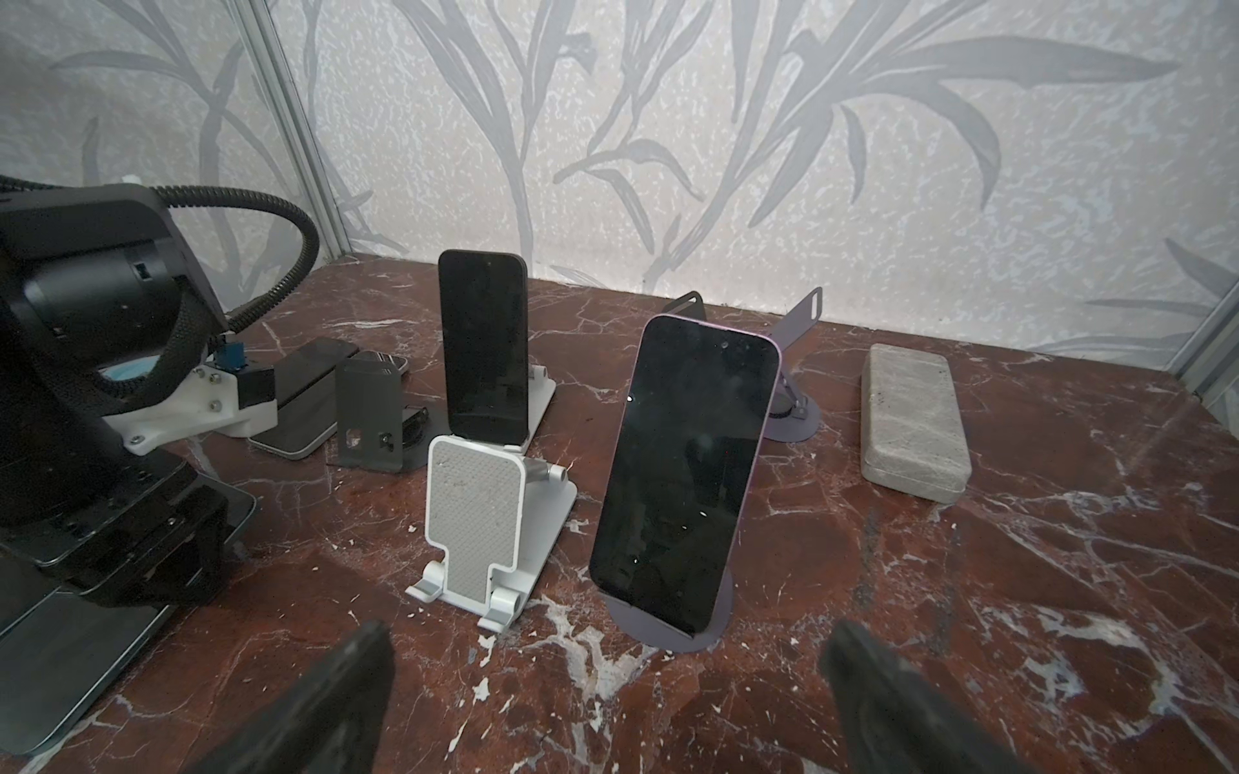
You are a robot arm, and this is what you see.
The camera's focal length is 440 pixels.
If this picture were rotated 180 degrees, would the purple-rimmed phone located at (x=682, y=469) end up to the left or right of the black phone located at (x=483, y=350)?
left
Interpolating halfway from the black phone located at (x=483, y=350) toward the purple-rimmed phone located at (x=682, y=469), is the new point to the right or left of where you started?
right
Assuming x increases rightward, does the empty dark grey stand located at (x=366, y=416) have a smaller x-coordinate than the image's centre pixel?
yes
